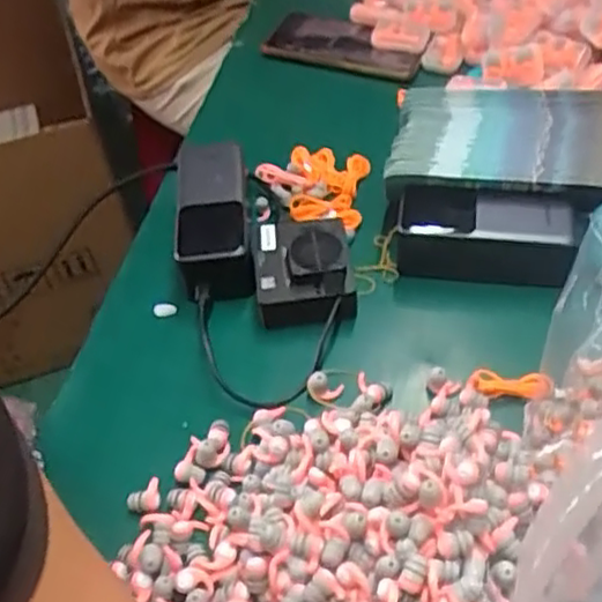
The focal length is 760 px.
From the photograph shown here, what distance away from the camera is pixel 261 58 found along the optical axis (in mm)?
804

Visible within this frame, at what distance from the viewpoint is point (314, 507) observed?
430 mm

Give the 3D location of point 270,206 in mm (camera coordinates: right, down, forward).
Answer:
(-25, -81, 648)

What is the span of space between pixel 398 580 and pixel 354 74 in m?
0.523

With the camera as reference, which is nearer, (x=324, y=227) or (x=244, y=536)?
(x=244, y=536)

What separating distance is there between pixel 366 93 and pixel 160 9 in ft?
1.553

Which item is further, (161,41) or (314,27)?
(161,41)

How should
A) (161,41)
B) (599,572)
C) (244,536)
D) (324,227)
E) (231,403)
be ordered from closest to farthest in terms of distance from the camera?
(599,572)
(244,536)
(231,403)
(324,227)
(161,41)

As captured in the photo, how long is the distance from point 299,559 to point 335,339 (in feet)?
0.616

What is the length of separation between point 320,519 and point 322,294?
0.184 m

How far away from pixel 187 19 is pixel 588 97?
26.65 inches

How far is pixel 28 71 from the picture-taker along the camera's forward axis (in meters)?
1.669

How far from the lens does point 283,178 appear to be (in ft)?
2.154

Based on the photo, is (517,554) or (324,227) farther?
(324,227)

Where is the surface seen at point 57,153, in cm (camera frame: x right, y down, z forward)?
(-41.2, -25.0, 131.0)

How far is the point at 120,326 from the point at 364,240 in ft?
0.659

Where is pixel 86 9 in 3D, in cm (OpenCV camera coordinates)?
(-32.0, -43.5, 115.5)

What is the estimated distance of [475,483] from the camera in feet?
1.344

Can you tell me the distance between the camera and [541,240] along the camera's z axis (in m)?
0.536

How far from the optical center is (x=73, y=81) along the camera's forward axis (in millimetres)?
1629

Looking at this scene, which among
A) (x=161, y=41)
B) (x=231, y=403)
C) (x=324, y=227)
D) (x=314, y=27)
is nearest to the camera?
(x=231, y=403)

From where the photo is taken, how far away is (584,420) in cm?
45.0

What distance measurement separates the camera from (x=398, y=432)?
460 mm
